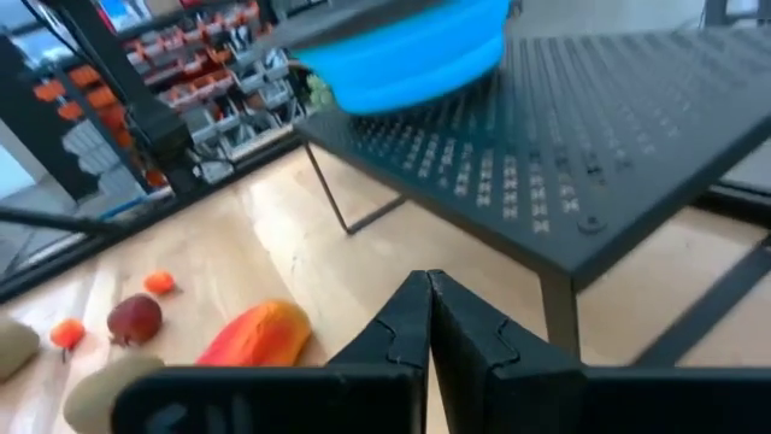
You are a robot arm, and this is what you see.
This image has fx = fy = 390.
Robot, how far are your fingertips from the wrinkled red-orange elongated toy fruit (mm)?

approx 206 mm

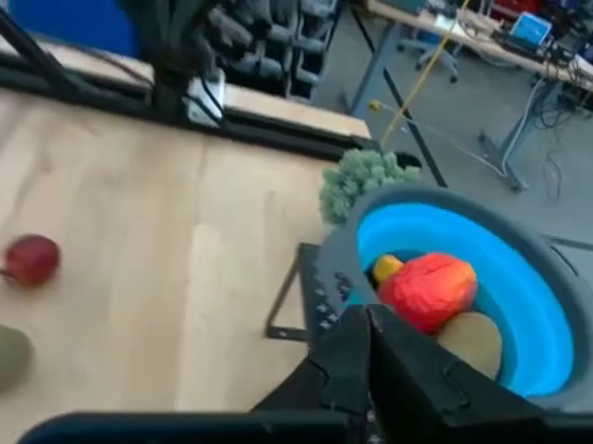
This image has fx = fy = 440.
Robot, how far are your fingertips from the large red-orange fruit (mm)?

approx 224 mm

